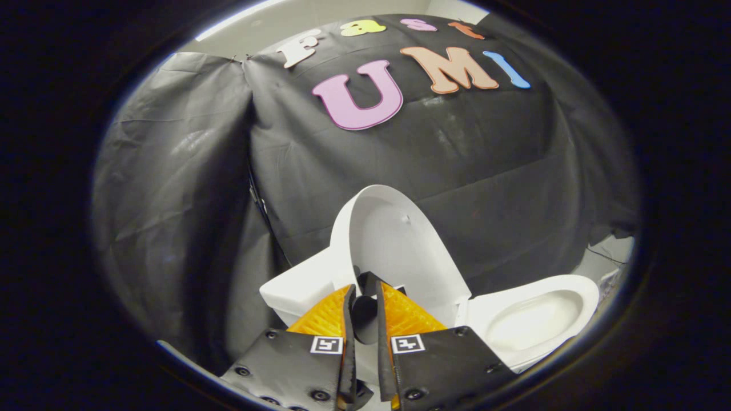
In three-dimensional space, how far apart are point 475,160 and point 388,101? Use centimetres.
36.4 centimeters
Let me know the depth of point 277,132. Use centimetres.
59.1 centimeters
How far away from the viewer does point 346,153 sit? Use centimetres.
58.0 centimeters
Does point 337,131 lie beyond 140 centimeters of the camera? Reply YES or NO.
NO
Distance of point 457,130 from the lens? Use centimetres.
51.0 centimeters
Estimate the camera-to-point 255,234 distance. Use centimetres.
53.9 centimeters
